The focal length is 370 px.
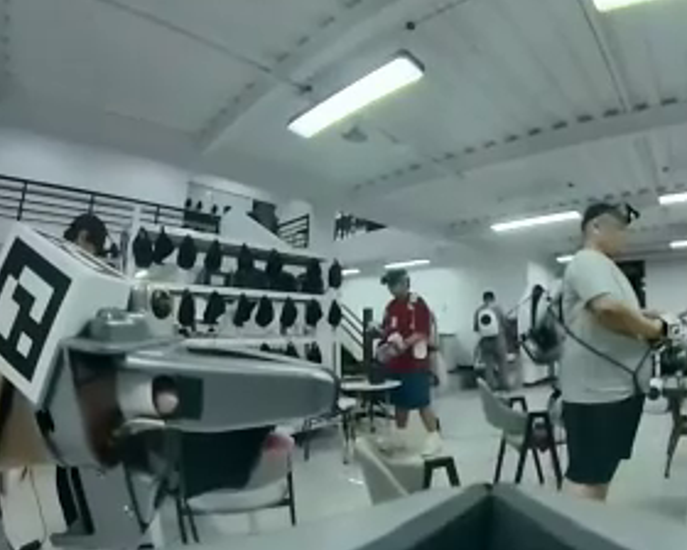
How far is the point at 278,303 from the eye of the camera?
3.570 metres

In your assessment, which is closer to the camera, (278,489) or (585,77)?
(278,489)

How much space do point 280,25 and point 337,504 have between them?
2.994 m

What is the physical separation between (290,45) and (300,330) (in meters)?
2.397

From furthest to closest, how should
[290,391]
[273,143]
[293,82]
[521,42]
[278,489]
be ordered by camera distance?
1. [273,143]
2. [293,82]
3. [521,42]
4. [278,489]
5. [290,391]

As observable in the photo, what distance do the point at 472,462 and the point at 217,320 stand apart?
7.876 ft

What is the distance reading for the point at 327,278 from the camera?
3.929 metres

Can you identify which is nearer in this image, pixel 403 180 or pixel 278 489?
pixel 278 489

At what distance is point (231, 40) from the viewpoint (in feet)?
7.857

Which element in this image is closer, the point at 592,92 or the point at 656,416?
the point at 592,92

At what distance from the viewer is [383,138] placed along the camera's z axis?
3.544 m

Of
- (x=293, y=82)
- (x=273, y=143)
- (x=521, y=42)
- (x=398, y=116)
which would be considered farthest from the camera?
(x=273, y=143)

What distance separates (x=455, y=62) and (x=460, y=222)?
2.990m

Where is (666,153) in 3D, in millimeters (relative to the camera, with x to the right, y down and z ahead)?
(3088, -1354, 2644)

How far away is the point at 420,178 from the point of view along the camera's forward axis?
4000 mm

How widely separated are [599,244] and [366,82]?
1.620 metres

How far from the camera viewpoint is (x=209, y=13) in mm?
2160

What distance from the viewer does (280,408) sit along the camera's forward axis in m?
0.174

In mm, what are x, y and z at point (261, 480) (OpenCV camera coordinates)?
(-331, 706, 1275)

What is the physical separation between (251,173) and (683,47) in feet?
13.284

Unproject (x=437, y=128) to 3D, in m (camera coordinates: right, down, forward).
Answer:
(0.786, -1.352, 3.221)

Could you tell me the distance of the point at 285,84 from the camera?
2503 mm

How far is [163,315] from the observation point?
2964 millimetres
